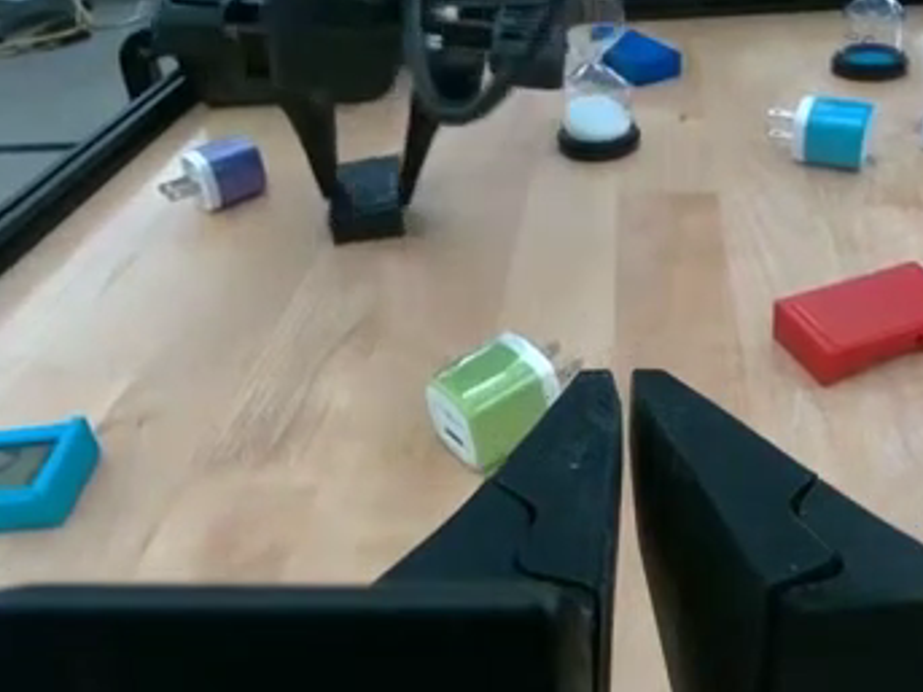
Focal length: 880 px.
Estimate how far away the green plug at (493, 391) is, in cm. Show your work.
Physical size: about 4.3 cm
Edge pixels: (446, 445), (535, 344)
Apparent size = sqrt((535 - 446)^2 + (445 - 344)^2) = 135 px
Depth = focal length * physical size / apparent size = 880 * 4.3 / 135 = 28.0 cm
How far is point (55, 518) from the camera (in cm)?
27.5
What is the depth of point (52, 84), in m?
3.185
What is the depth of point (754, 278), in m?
0.360
